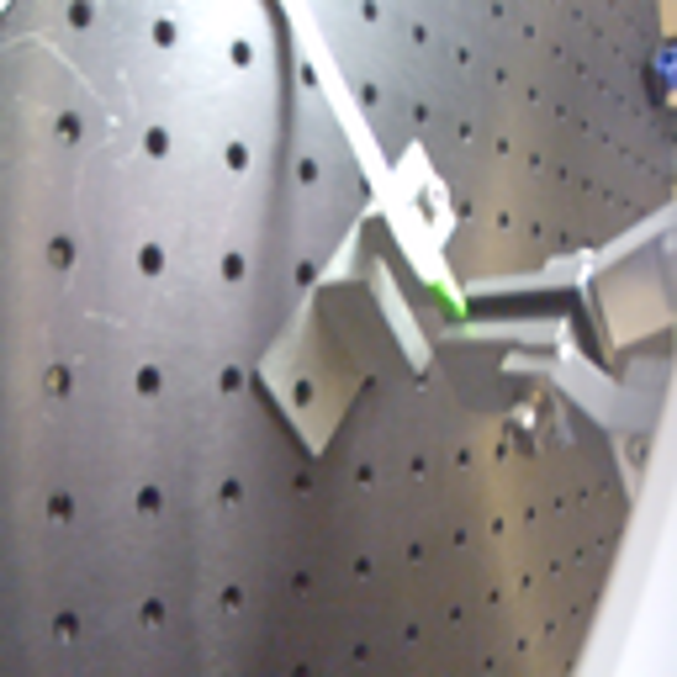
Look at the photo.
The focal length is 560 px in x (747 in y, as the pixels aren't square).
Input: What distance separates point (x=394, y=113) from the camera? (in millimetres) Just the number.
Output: 193
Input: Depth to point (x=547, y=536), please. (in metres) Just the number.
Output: 0.255
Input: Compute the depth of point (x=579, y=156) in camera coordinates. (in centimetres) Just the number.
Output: 27.0
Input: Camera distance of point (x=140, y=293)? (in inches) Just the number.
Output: 5.6
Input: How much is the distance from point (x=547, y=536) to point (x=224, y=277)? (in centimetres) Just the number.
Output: 18.7
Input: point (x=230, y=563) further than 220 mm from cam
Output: no
